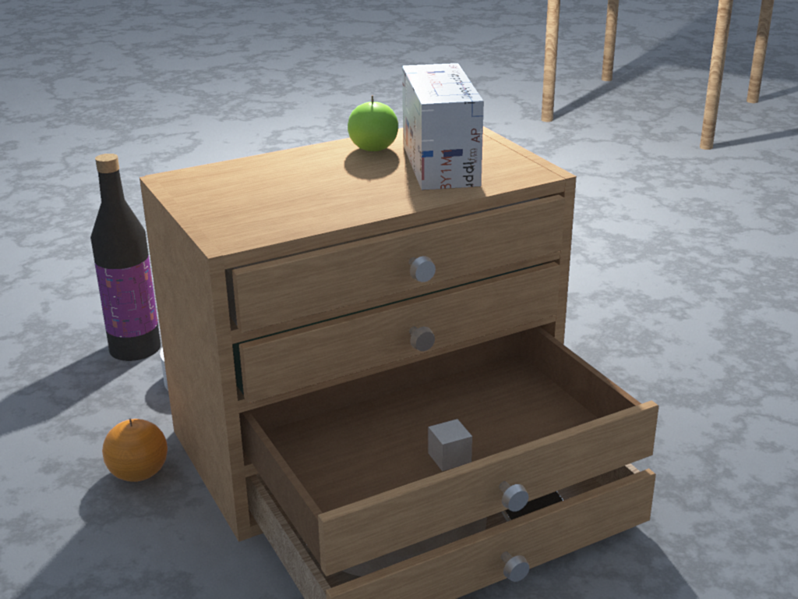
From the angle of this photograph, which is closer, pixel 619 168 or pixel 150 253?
pixel 150 253

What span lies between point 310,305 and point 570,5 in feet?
8.930

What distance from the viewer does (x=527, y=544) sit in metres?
1.096

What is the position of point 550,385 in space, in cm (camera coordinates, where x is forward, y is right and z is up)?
(127.1, 18.4, -10.5)

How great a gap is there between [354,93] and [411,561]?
181.7 centimetres

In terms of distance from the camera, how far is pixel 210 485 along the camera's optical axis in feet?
4.100

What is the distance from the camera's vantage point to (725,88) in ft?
8.777

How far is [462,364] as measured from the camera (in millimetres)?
1297

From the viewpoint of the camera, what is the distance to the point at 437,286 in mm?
1165

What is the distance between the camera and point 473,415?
121.7cm

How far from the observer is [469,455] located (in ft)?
3.711

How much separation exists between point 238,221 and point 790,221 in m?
1.238

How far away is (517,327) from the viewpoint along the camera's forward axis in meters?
1.249

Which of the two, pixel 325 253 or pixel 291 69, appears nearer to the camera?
pixel 325 253

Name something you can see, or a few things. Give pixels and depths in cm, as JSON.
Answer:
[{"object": "bottle", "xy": [123, 270], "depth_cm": 146.1}, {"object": "box", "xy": [443, 126], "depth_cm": 113.0}]

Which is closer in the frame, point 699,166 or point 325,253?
point 325,253

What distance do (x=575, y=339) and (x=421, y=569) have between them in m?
0.624

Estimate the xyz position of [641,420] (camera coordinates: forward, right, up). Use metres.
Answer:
(1.113, 0.259, -0.128)
